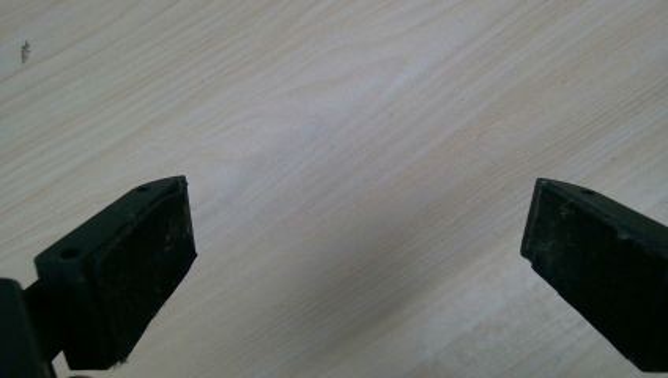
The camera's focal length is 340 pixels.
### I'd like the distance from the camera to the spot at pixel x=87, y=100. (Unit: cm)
20.1 centimetres

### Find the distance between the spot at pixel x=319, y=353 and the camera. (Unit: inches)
6.3 inches

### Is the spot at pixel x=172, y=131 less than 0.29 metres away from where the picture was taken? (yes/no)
yes

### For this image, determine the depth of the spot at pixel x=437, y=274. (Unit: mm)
163 millimetres

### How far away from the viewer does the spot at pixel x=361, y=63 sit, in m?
0.191 metres

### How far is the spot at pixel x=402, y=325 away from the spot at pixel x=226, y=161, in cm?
12.3 centimetres

